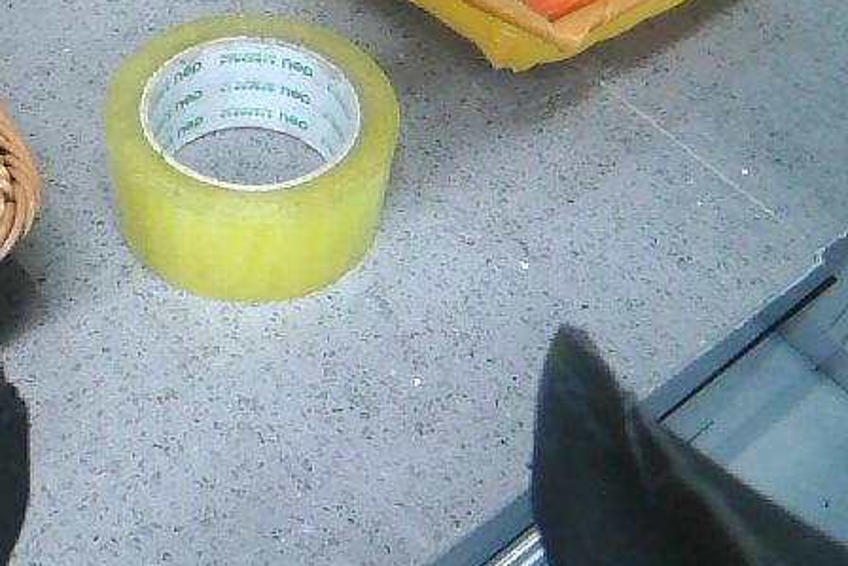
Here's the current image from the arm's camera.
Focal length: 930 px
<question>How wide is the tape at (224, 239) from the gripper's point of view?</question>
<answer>10.0 cm, roughly.</answer>
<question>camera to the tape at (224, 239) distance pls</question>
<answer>The camera is 31.8 cm from the tape at (224, 239).</answer>
